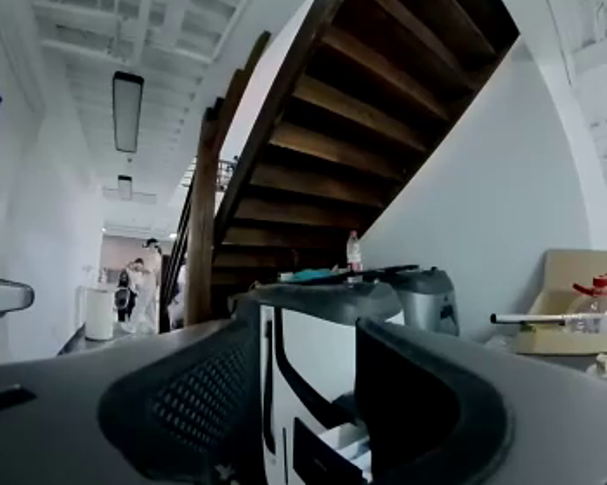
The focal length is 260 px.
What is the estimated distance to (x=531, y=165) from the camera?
1.232m

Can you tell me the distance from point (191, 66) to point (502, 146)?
2246 millimetres

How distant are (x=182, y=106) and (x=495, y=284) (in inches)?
110.60

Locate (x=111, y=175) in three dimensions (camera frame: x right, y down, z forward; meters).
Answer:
(-3.036, -0.950, 3.478)

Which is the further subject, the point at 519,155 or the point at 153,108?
the point at 153,108

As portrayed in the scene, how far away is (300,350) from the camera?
836mm

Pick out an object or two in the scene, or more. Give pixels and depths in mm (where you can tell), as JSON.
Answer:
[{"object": "machine", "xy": [306, 407], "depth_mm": 789}, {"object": "drawer", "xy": [352, 447]}]

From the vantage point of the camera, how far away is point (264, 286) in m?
1.093

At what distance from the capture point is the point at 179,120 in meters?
2.235

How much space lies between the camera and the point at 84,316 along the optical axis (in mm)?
3134

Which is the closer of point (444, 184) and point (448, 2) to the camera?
point (448, 2)

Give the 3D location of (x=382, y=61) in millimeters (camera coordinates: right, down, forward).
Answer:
(420, -926, 1119)

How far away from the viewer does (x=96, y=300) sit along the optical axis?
2992 millimetres

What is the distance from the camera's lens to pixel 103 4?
0.813m

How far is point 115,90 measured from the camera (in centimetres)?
131.7

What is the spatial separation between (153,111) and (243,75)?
4.411ft

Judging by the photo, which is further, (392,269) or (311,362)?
(392,269)

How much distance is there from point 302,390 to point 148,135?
288.3 cm
